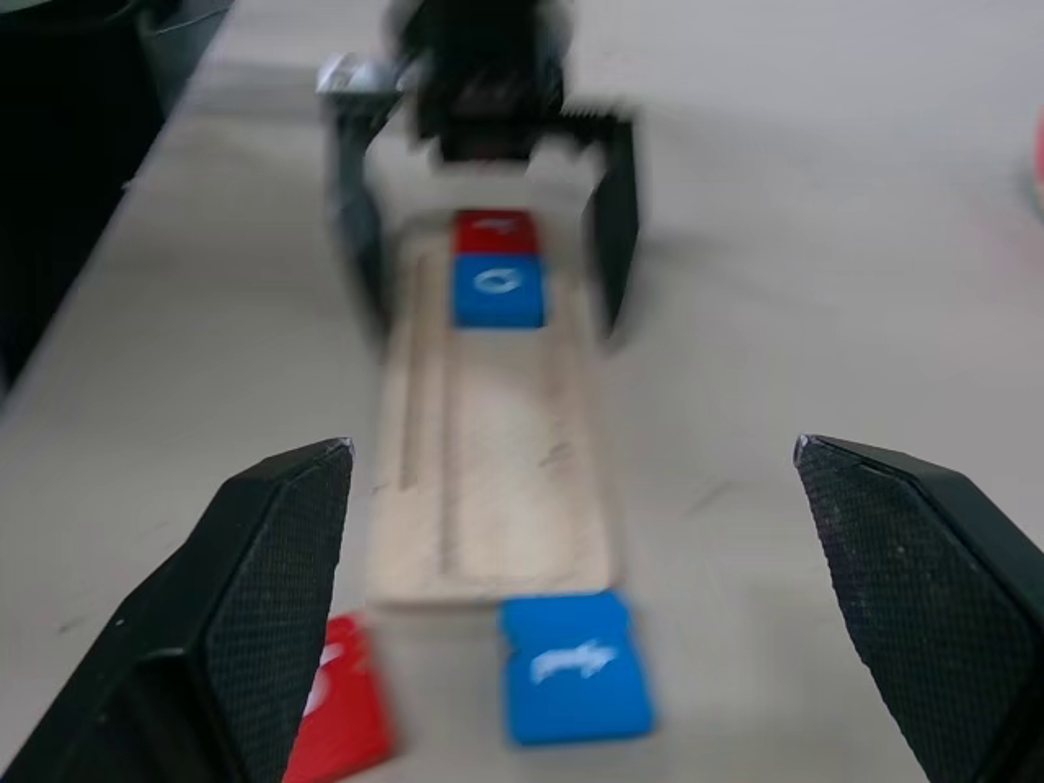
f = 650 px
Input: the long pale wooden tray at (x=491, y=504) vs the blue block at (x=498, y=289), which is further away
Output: The blue block
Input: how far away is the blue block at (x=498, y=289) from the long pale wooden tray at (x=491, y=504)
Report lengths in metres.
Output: About 0.080 m
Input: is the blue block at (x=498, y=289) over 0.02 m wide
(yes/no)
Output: Yes
